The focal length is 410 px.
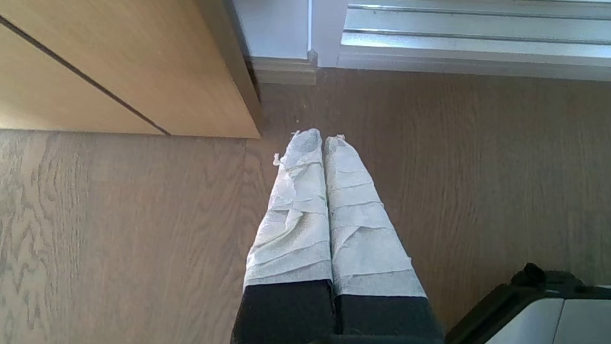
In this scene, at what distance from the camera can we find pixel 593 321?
1.313 ft

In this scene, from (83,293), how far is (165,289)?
0.14 metres

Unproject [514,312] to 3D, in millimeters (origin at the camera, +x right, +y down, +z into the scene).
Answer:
(202, 136, 405)

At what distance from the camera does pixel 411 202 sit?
2.194 ft

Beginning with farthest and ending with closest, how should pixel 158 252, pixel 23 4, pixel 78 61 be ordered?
pixel 158 252, pixel 78 61, pixel 23 4

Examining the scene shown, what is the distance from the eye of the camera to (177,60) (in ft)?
1.17

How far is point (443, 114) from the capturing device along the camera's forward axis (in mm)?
690

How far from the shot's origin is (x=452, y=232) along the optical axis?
2.175 feet

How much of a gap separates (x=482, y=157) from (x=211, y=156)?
44.8cm

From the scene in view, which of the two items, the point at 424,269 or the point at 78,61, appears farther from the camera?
the point at 424,269

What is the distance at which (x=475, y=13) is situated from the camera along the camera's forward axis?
0.64 meters

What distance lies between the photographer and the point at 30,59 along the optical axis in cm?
36.5

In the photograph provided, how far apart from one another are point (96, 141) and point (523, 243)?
72.7 centimetres

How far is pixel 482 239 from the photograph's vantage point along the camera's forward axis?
0.66 m

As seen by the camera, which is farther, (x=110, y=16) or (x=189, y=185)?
(x=189, y=185)

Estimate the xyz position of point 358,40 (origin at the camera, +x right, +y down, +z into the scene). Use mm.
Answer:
(82, -206, 634)

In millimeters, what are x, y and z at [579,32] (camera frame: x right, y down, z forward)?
(421, -215, 638)

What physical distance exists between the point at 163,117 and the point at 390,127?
365 millimetres

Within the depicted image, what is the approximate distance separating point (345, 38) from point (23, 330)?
0.71 m

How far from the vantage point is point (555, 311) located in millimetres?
401

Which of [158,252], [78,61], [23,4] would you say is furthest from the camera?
[158,252]

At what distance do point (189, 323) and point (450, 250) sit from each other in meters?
0.43
